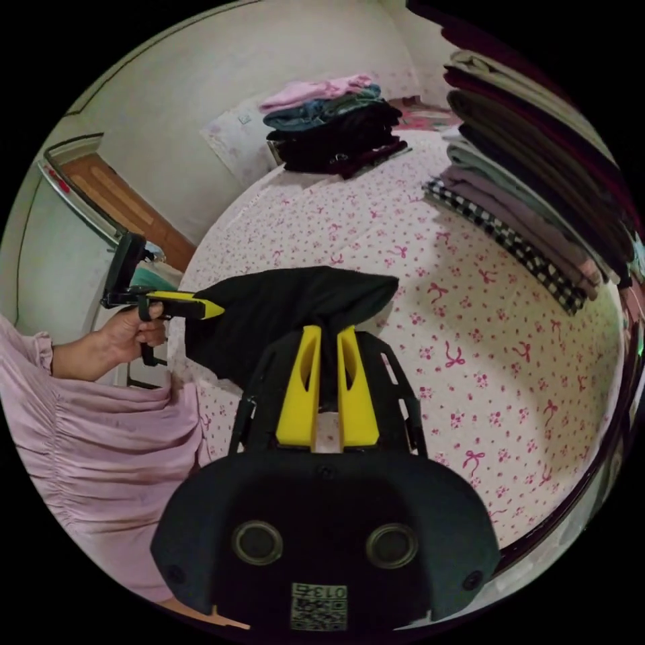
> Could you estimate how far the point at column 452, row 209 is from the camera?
11.8 inches.
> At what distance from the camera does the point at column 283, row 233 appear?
17.8 inches.
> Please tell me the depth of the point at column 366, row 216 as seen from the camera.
14.6 inches.
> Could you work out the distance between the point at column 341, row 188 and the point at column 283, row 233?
8.7 inches.
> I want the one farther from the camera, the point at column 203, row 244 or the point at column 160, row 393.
The point at column 203, row 244.
